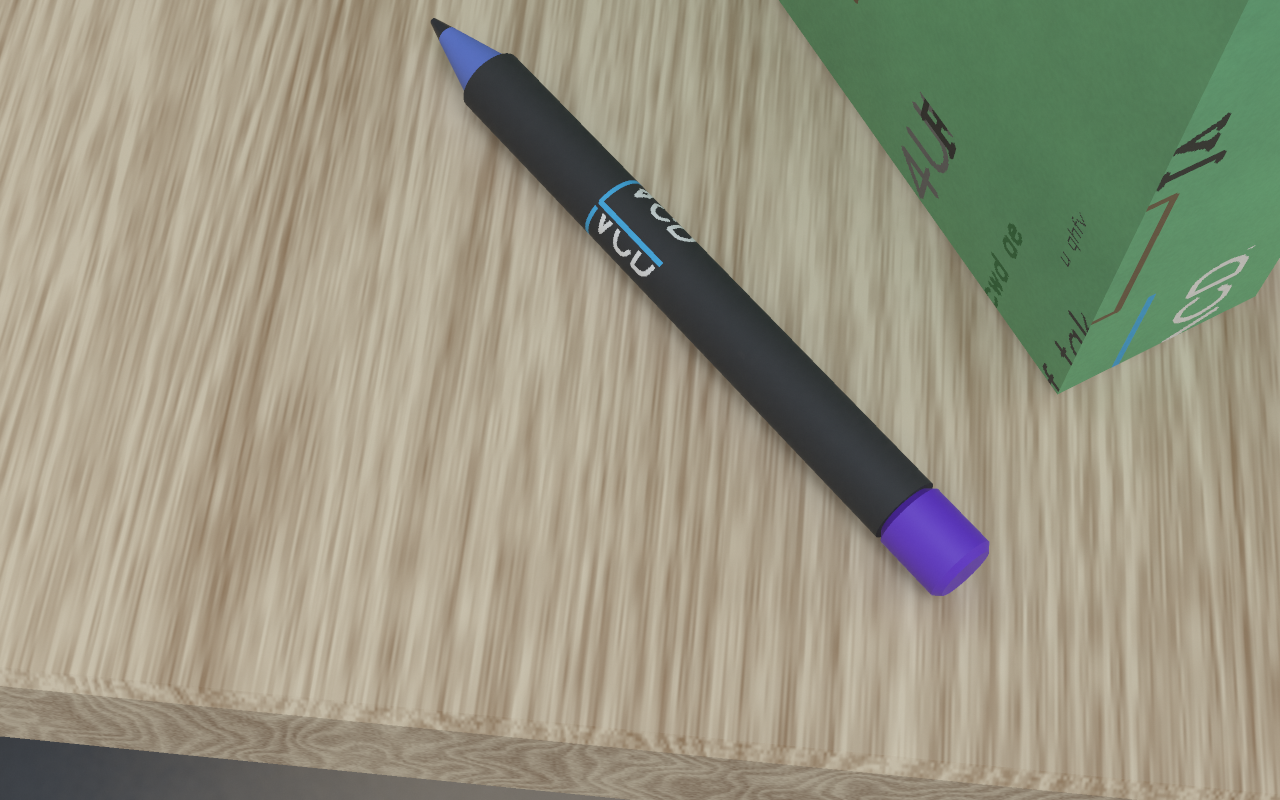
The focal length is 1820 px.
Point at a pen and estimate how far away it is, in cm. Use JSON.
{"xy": [720, 318], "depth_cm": 25.4}
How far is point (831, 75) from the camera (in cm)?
28.5
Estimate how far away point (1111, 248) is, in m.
0.23
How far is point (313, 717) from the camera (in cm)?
24.0
